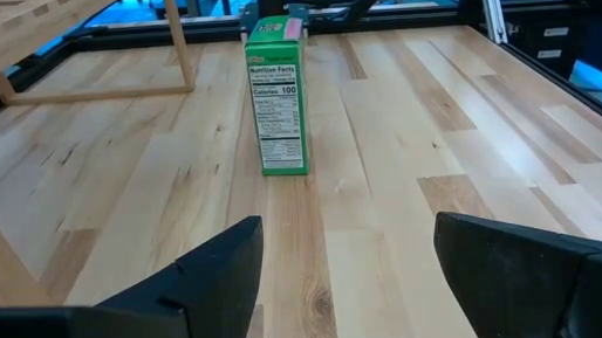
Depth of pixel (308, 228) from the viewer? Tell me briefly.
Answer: From the lens, pixel (308, 228) is about 29.6 centimeters away.
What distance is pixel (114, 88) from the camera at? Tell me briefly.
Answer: From the viewpoint of this photo, pixel (114, 88) is 53.0 centimeters away.
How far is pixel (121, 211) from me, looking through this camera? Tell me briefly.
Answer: Relative to the camera, pixel (121, 211) sits at a depth of 32.7 centimeters.
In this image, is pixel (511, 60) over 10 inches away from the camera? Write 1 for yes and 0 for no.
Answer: 1
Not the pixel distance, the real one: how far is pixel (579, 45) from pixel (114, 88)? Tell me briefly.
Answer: distance from pixel (579, 45) to pixel (114, 88) is roughly 84.0 centimeters
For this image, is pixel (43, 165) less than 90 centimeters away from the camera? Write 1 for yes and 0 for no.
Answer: 1
